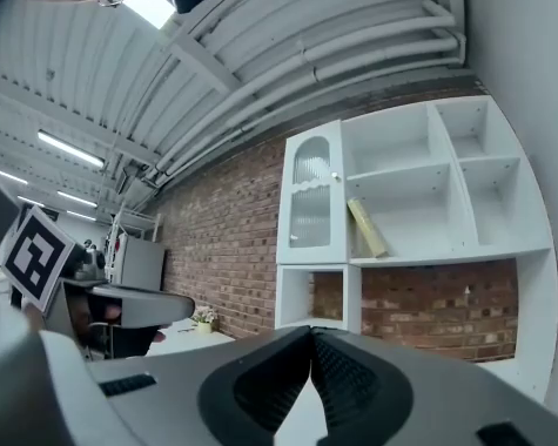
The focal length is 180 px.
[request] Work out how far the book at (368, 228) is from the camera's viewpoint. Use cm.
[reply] 53.0 centimeters
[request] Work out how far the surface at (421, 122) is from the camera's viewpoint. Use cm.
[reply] 59.9 centimeters
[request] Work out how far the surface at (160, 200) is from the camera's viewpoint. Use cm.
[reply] 318.1 centimeters
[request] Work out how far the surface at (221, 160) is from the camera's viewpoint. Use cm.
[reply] 203.2 centimeters
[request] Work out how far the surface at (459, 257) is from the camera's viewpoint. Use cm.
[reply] 34.9 centimeters
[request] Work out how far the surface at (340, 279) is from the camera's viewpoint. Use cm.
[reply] 83.8 centimeters
